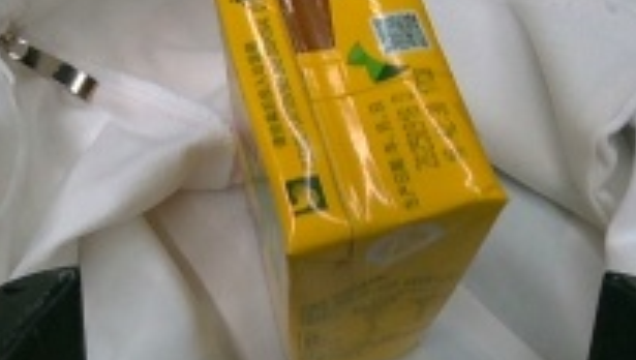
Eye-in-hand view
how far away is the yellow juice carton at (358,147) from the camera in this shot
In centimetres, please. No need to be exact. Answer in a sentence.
From where the picture was taken, the yellow juice carton at (358,147) is about 12 cm away.
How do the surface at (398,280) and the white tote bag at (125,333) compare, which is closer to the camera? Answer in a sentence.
Comparing how far the surface at (398,280) and the white tote bag at (125,333) are from the camera, the nearer is the surface at (398,280).
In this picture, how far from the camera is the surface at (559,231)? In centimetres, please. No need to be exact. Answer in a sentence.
The camera is separated from the surface at (559,231) by 24 cm.
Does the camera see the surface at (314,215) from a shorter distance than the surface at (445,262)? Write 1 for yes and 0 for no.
1
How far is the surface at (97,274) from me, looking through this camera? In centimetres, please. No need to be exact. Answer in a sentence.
The camera's distance to the surface at (97,274) comes out to 20 cm.
